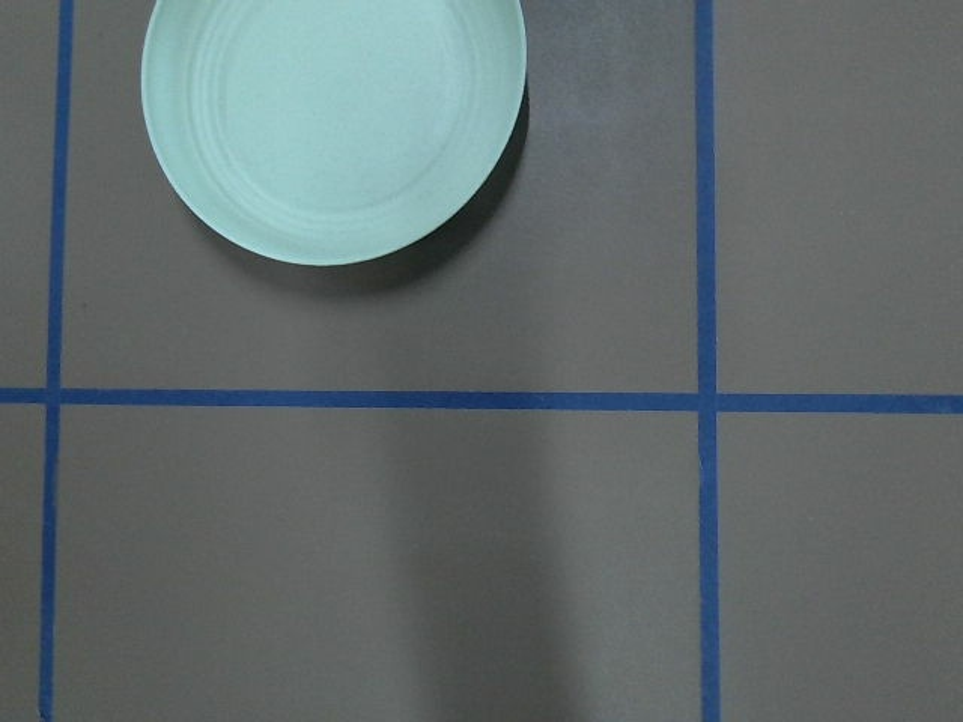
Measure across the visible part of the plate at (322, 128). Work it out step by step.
Physical span: about 21.5 cm
Edge pixels: (149, 132), (510, 132)
Span in the image = 510 - 149 = 361 px
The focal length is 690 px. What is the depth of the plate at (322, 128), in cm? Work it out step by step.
Distance = focal length * physical span / span in the image = 690 * 21.5 / 361 = 41.1 cm
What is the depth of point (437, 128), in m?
0.412
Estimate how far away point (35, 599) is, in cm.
44.3
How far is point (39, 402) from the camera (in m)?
0.446
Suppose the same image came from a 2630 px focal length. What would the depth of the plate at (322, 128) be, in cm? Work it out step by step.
Distance = focal length * physical span / span in the image = 2630 * 21.5 / 361 = 156.6 cm
